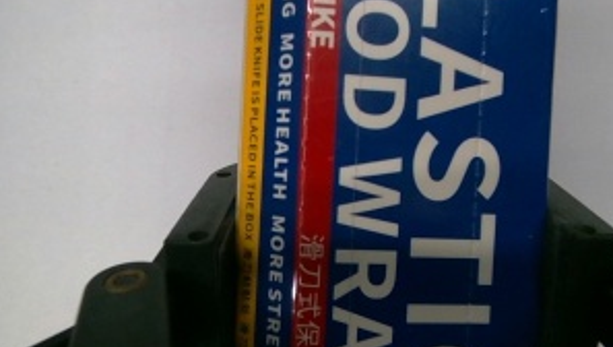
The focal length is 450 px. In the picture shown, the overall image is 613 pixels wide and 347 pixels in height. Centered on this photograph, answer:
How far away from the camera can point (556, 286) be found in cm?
6.2

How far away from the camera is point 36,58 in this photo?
0.208 m

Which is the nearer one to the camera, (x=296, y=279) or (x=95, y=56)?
(x=296, y=279)

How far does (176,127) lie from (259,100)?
0.463ft

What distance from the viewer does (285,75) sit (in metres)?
0.063

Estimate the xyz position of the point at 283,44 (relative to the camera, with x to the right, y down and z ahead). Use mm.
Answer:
(-3, -18, 62)

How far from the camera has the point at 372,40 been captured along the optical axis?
62 millimetres

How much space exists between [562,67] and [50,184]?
22.3 cm

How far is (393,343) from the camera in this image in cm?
6.4

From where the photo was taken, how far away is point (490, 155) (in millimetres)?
62

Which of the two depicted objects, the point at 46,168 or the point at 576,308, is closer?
the point at 576,308

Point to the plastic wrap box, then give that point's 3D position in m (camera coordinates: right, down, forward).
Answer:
[434, 162], at (0.018, -0.002, 0.063)

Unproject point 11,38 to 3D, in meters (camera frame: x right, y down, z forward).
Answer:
(-0.134, -0.062, 0.210)

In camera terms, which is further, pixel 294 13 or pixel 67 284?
pixel 67 284

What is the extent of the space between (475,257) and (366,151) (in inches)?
0.86

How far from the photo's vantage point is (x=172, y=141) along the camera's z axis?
196mm

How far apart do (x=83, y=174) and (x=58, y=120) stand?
2.7cm

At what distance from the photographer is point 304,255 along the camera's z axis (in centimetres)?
6.4
